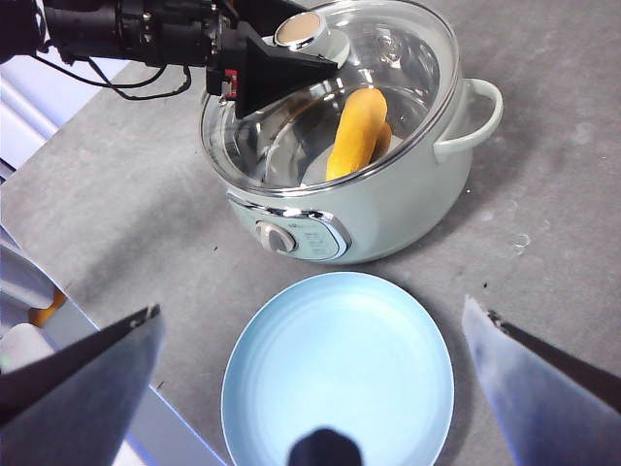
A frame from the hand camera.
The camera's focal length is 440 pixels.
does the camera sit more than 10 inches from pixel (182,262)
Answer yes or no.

Yes

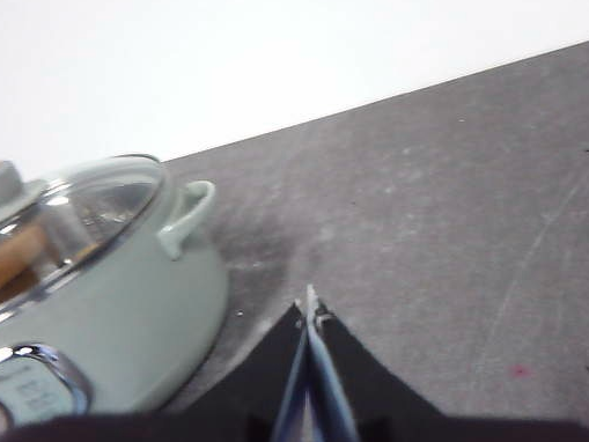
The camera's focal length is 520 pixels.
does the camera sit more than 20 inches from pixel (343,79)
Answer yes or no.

Yes

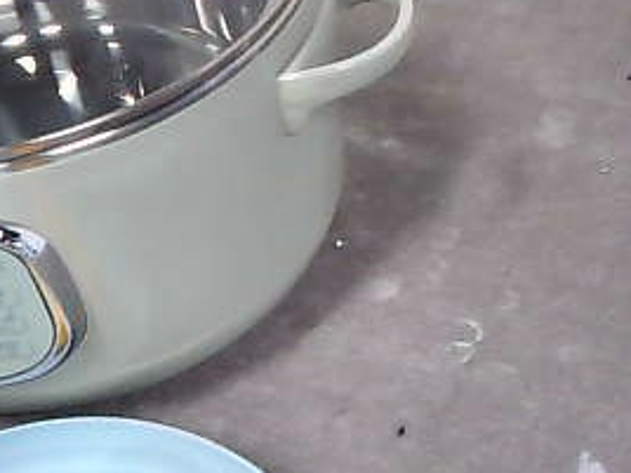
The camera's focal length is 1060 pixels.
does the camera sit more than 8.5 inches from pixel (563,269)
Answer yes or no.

Yes

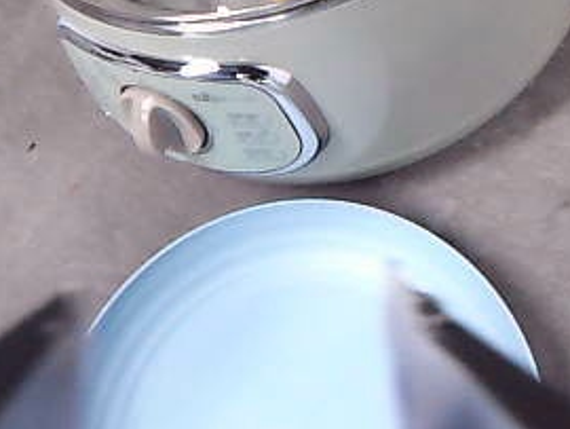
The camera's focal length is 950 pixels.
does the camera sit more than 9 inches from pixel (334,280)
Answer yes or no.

Yes

